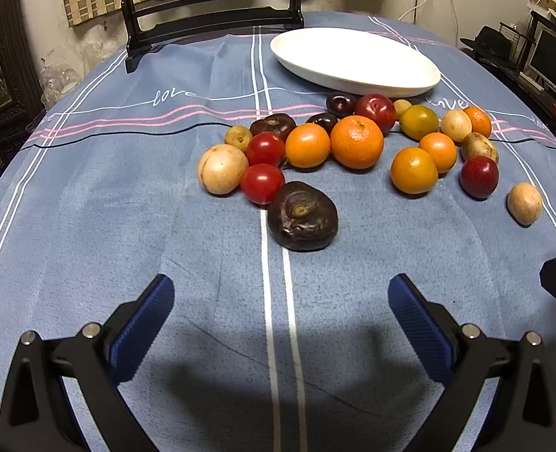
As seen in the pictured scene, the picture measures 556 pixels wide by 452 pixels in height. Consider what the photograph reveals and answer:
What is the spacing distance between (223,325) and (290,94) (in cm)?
25.3

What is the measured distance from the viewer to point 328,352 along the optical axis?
0.432ft

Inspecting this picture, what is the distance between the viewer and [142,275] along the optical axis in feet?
0.52

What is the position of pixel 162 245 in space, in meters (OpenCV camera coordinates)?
(-0.081, 0.015, 0.171)

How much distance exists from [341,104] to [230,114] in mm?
118

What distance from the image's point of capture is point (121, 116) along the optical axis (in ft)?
0.88

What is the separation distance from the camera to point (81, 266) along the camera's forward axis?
0.16 m

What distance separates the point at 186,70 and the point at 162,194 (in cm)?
25.1

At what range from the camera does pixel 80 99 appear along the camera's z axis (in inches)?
11.86

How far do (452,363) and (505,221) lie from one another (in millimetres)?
199

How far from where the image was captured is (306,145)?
0.20 metres

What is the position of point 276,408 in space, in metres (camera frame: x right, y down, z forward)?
(-0.001, 0.097, 0.113)

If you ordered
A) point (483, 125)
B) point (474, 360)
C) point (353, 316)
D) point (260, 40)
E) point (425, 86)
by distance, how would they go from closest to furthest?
point (474, 360) < point (353, 316) < point (483, 125) < point (425, 86) < point (260, 40)

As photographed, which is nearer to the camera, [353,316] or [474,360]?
[474,360]

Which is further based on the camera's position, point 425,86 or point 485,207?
point 425,86

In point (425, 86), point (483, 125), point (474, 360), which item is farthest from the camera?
point (425, 86)

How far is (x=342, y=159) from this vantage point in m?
0.20

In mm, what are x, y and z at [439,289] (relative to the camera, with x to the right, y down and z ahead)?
(106, 45, 147)

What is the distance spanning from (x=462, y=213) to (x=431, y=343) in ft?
0.52

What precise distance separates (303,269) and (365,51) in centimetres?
39.8

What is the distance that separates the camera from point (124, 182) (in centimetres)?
20.5

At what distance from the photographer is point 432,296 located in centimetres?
14.5

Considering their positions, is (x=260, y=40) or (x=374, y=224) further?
(x=260, y=40)
